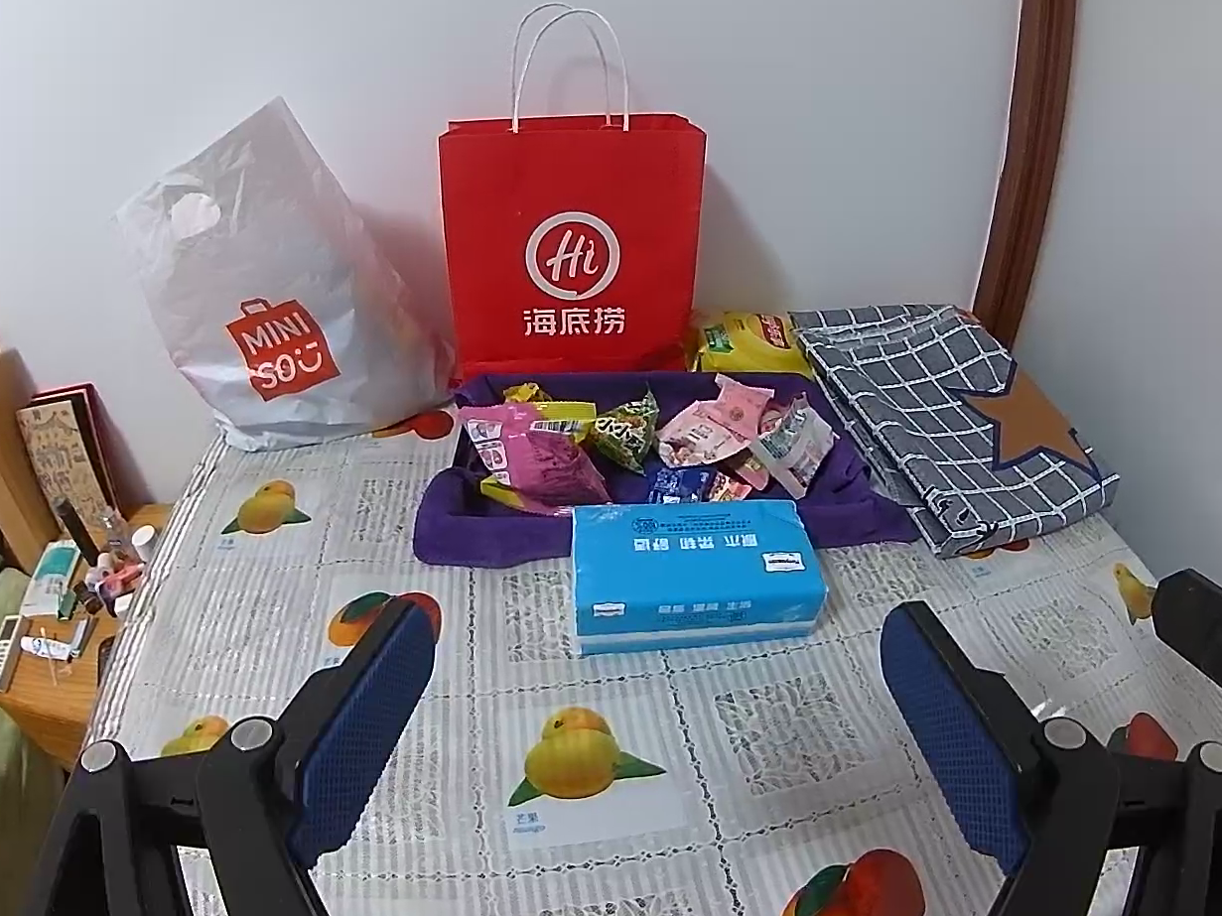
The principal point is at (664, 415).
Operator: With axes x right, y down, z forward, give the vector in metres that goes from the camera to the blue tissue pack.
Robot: (0.005, 0.082, 0.359)
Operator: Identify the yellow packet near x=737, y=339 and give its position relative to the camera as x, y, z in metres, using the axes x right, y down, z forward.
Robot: (0.086, -0.108, 0.648)
